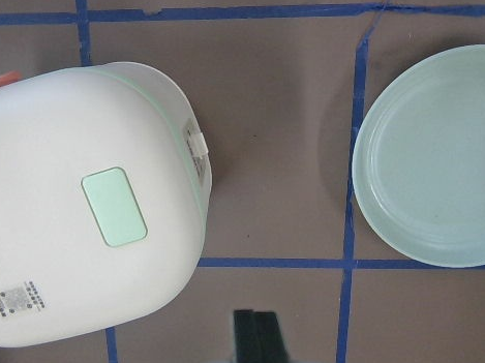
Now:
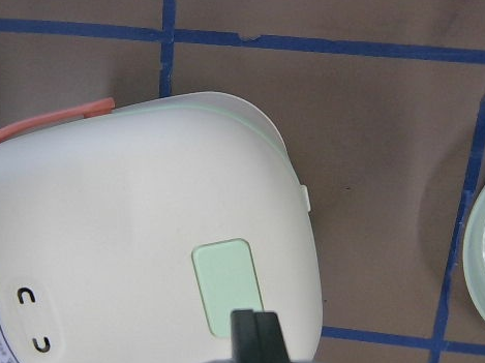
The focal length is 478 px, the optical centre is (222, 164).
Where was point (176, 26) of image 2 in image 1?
[88, 8]
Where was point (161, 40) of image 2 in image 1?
[77, 22]
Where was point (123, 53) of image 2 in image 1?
[46, 36]
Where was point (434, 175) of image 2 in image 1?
[326, 116]
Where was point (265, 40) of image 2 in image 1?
[166, 13]
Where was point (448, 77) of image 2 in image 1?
[325, 30]
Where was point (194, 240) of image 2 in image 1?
[81, 171]
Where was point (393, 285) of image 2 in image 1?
[304, 216]
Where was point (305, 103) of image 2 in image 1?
[208, 65]
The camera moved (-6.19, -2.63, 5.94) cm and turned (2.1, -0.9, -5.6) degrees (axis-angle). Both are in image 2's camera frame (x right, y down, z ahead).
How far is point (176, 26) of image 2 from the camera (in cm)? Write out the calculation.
Same point in image 1: (88, 8)
Lens distortion: small
Corrected for the turn = (88, 8) rotated by (-2.1, 0.9, 5.6) degrees = (112, 16)
Shift in x = 112 - 176 = -64 px
Pixels from centre = 112 - 222 = -110 px
Depth = (focal length * move right - pixels from centre * move ahead) / shift = (478 * (-6.19) - (-110) * 5.94) / (-64) = (-2958.82 - (-653.4)) / (-64) = -2305.42 / (-64) = 36.0 cm
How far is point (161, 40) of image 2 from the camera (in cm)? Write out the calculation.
Same point in image 1: (77, 22)
Lens distortion: small
Corrected for the turn = (77, 22) rotated by (-2.1, 0.9, 5.6) degrees = (100, 29)
Shift in x = 100 - 161 = -61 px
Pixels from centre = 100 - 222 = -122 px
Depth = (focal length * move right - pixels from centre * move ahead) / shift = (478 * (-6.19) - (-122) * 5.94) / (-61) = (-2958.82 - (-724.68)) / (-61) = -2234.14 / (-61) = 36.6 cm
